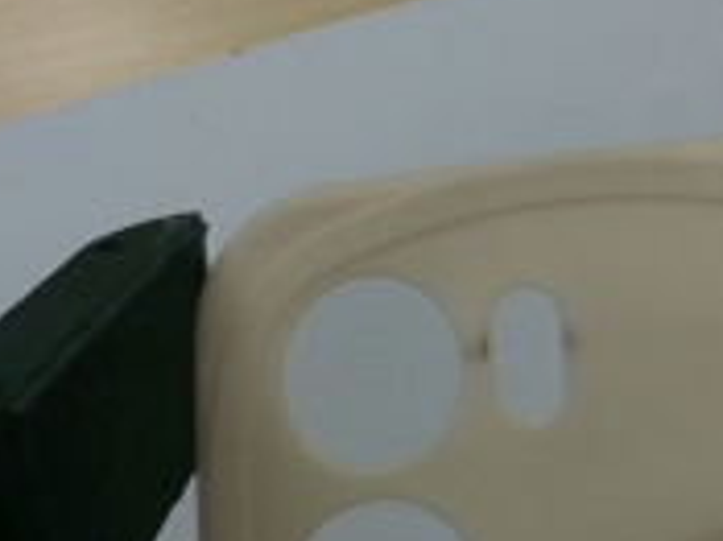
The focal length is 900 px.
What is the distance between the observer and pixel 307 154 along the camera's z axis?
0.255m

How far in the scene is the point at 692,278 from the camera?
0.270ft

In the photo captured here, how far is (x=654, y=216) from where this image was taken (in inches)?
3.30

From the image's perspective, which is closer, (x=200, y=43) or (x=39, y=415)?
(x=39, y=415)

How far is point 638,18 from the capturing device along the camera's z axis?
27.7 centimetres

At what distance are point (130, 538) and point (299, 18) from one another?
0.848 ft

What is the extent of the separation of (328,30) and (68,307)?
0.719ft

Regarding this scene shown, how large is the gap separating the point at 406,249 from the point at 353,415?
12.1 cm

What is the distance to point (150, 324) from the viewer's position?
0.276ft

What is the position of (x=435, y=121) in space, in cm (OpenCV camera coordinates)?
(2.2, -4.3, 26.0)

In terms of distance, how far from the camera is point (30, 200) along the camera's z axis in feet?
0.827

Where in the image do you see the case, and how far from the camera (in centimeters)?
[617,427], 8.3 centimeters

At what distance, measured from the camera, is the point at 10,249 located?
243mm

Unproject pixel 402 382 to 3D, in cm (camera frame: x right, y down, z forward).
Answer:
(1.0, 2.6, 21.1)

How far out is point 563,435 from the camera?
85mm

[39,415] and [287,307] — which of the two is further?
[287,307]

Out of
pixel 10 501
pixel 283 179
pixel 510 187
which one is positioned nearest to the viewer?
pixel 10 501

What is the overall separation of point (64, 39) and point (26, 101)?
0.032m
